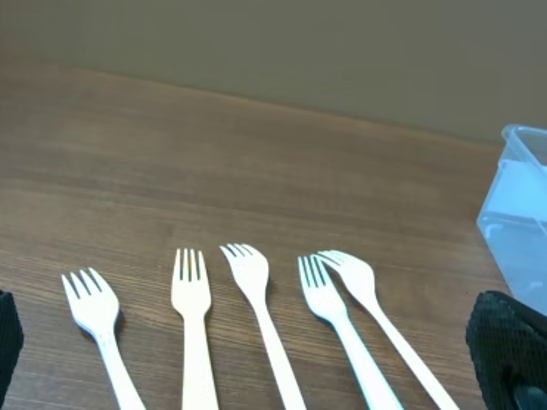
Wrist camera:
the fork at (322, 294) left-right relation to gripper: Right
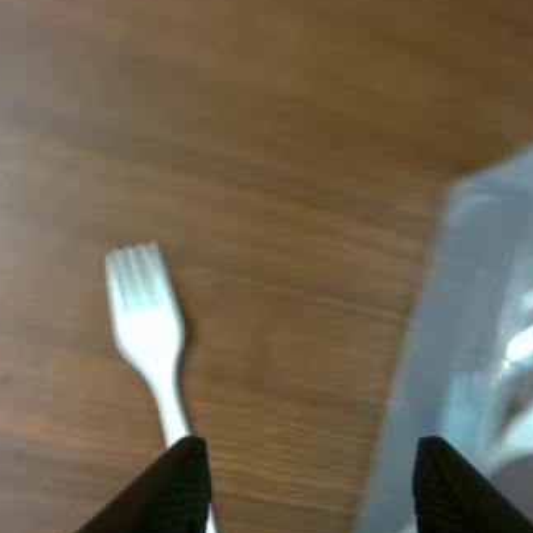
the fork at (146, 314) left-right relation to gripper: Left
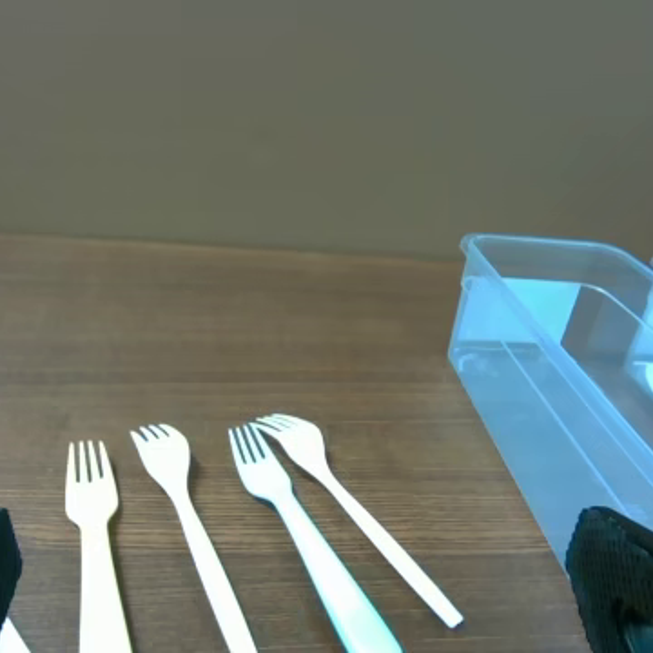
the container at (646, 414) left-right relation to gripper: Right
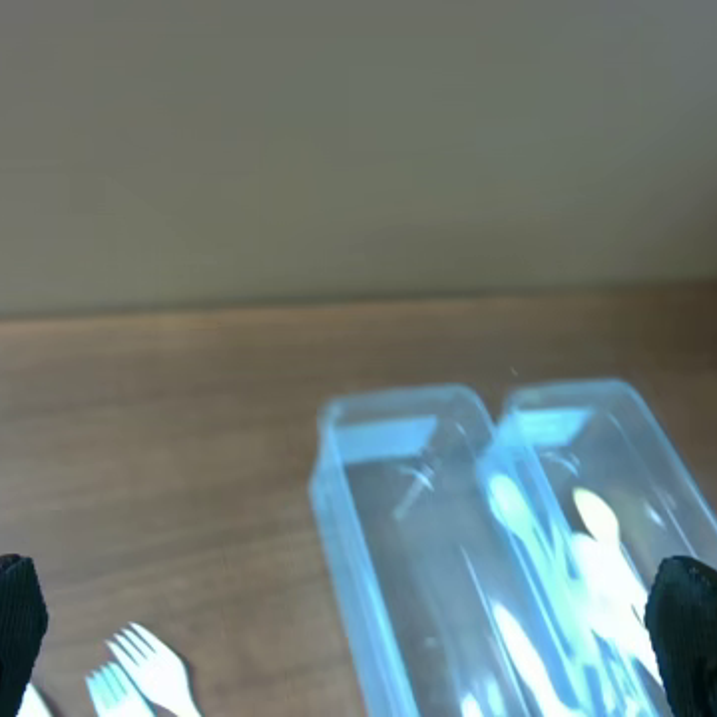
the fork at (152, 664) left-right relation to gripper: Left
